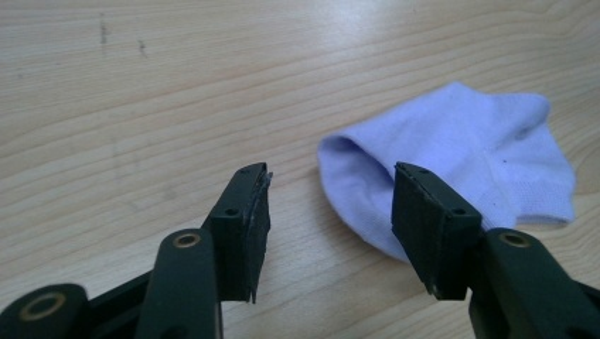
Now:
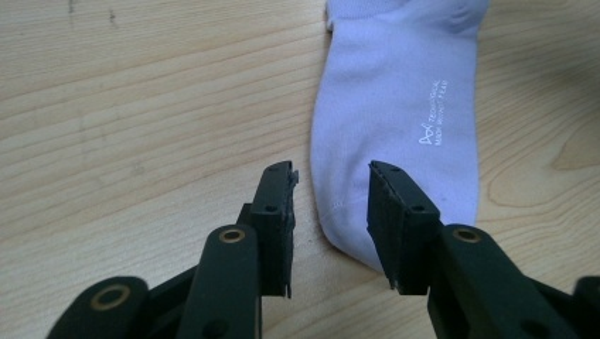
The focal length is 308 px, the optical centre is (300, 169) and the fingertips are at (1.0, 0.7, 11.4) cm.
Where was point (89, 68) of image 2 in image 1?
[121, 96]
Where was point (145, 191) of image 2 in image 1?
[177, 215]
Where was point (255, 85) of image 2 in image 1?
[279, 112]
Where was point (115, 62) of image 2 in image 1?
[145, 90]
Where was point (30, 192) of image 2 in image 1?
[67, 216]
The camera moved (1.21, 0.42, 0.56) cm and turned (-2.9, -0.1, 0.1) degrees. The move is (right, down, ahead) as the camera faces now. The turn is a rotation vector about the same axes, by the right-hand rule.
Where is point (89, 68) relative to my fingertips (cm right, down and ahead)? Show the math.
Same point in image 1: (121, 96)
Lens distortion: small
Corrected for the turn = (121, 96) rotated by (2.9, 0.1, -0.1) degrees = (119, 80)
Parallax in x = 119 - 89 = 30 px
Pixels from centre = 119 - 300 = -181 px
Depth = (focal length * move right - pixels from centre * move ahead) / parallax = (308 * 1.21 - (-181) * 0.56) / 30 = (372.68 - (-101.36)) / 30 = 474.04 / 30 = 15.8 cm
Right of the camera = (x - centre x) * depth / focal length = (89 - 300) * 15.8 / 308 = -10.8 cm
Down from the camera = (y - centre y) * depth / focal length = (68 - 169) * 15.8 / 308 = -5.2 cm
Offset = (right, down, depth) - fingertips = (-10.8, -5.2, 15.8) - (1.0, 0.7, 11.4) = (-11.8, -5.9, 4.4) cm
Would closing now pinch that exact spot? no
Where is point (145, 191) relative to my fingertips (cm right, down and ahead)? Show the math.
Same point in image 1: (177, 215)
Lens distortion: small
Corrected for the turn = (177, 215) rotated by (2.9, 0.1, -0.1) degrees = (178, 199)
Parallax in x = 178 - 145 = 33 px
Pixels from centre = 178 - 300 = -122 px
Depth = (focal length * move right - pixels from centre * move ahead) / parallax = (308 * 1.21 - (-122) * 0.56) / 33 = (372.68 - (-68.32)) / 33 = 441 / 33 = 13.4 cm
Right of the camera = (x - centre x) * depth / focal length = (145 - 300) * 13.4 / 308 = -6.7 cm
Down from the camera = (y - centre y) * depth / focal length = (191 - 169) * 13.4 / 308 = 1.0 cm
Offset = (right, down, depth) - fingertips = (-6.7, 1.0, 13.4) - (1.0, 0.7, 11.4) = (-7.7, 0.3, 2.0) cm
Would closing now pinch that exact spot? no
